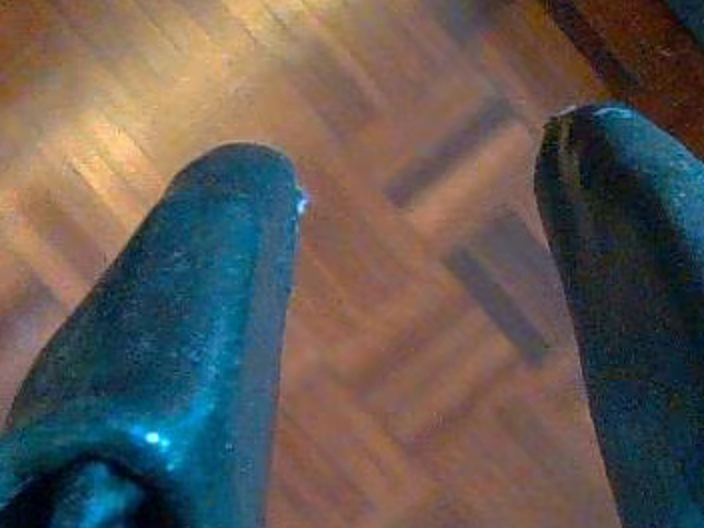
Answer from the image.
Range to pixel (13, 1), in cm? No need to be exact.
Pixel (13, 1) sits about 65 cm away.
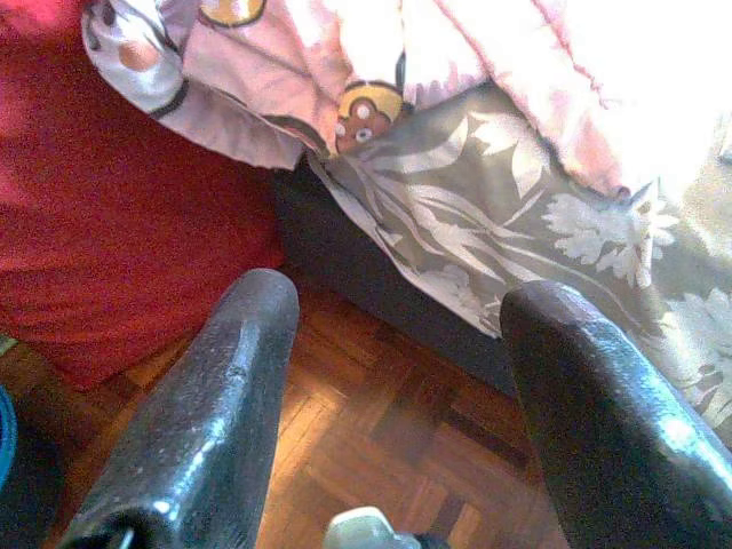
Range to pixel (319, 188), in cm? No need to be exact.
Pixel (319, 188) sits about 55 cm away.
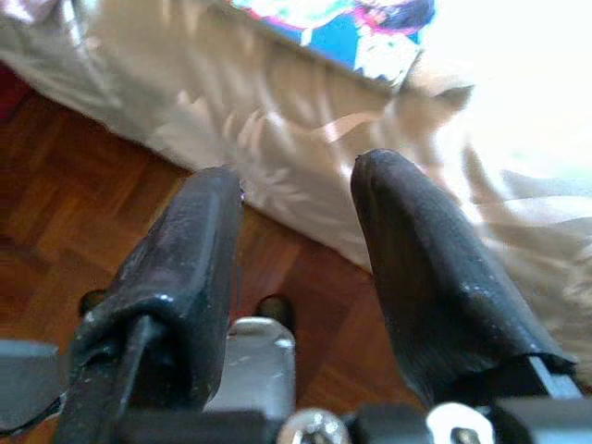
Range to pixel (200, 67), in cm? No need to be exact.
Pixel (200, 67) sits about 27 cm away.
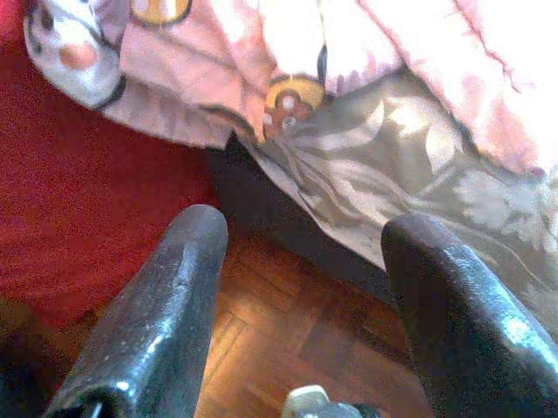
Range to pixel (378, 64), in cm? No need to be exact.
Pixel (378, 64) sits about 27 cm away.
